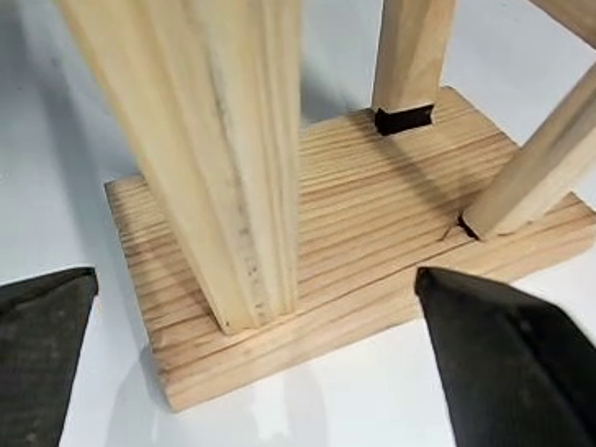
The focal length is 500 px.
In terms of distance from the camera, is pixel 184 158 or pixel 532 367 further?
pixel 184 158

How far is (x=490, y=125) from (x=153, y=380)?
0.763 feet

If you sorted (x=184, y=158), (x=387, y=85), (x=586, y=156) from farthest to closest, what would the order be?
(x=387, y=85)
(x=586, y=156)
(x=184, y=158)

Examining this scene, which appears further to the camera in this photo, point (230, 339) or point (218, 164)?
point (230, 339)

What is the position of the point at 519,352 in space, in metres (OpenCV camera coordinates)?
(0.030, 0.017, 0.068)

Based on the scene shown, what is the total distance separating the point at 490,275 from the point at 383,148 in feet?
0.300

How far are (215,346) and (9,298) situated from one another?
0.454ft

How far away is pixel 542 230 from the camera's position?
24.6 centimetres

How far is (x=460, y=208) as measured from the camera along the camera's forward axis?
0.832 ft

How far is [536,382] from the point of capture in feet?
0.209

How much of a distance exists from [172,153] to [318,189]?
164 mm

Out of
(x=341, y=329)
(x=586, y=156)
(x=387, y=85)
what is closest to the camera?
(x=586, y=156)

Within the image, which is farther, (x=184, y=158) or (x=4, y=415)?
(x=184, y=158)

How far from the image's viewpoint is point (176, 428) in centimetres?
20.9

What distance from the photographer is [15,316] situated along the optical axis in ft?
0.230

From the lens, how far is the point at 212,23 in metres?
0.087

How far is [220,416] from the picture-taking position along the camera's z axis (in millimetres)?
213

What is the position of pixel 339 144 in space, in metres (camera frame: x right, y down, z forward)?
(0.023, -0.045, 0.289)

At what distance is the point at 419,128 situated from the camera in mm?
298

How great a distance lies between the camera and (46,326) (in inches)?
3.11

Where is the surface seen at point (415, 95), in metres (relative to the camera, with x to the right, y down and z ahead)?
(0.063, -0.069, 0.279)

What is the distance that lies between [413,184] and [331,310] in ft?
0.292

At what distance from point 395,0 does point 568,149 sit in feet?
0.367
